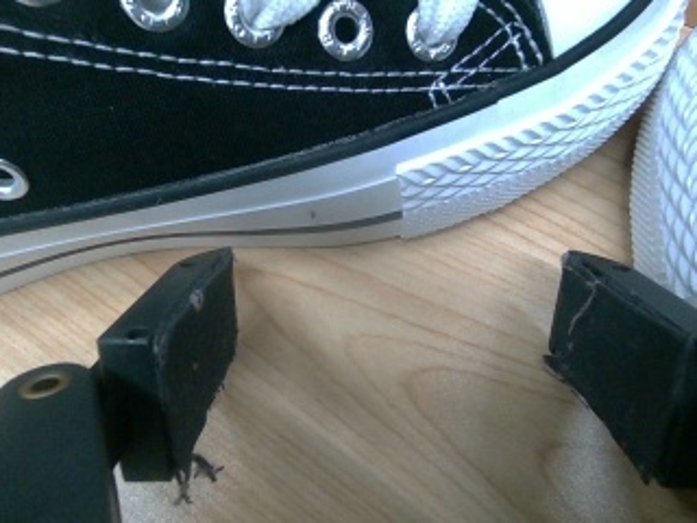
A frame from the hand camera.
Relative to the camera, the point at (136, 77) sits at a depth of 0.074 metres.
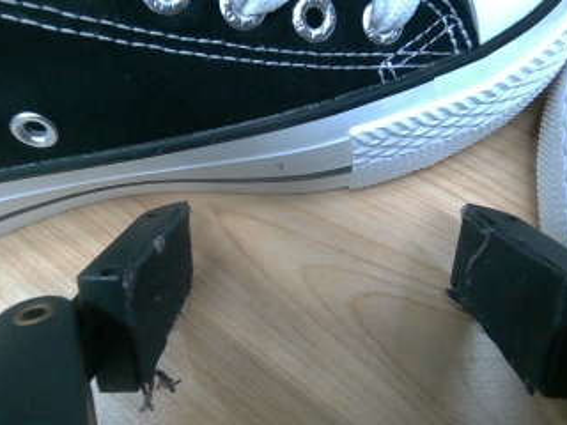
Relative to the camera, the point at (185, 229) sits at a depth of 0.086 metres.
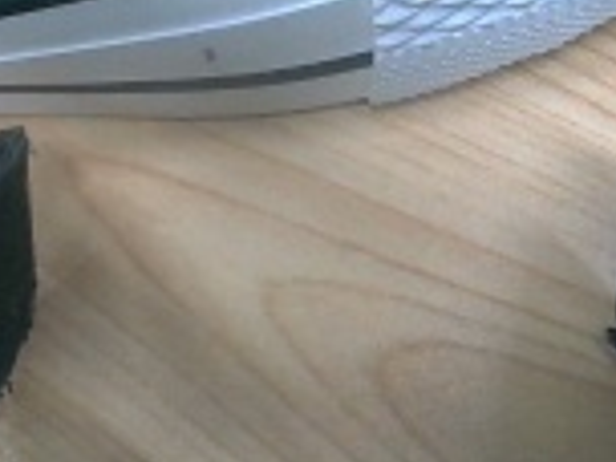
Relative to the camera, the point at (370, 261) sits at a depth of 0.109 metres.
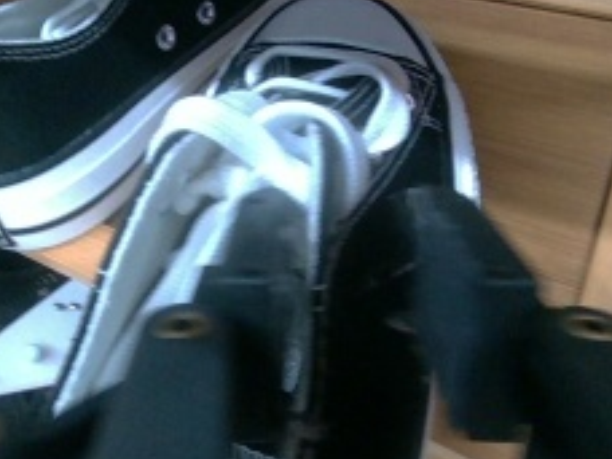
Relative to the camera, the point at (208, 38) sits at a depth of 0.215 metres.
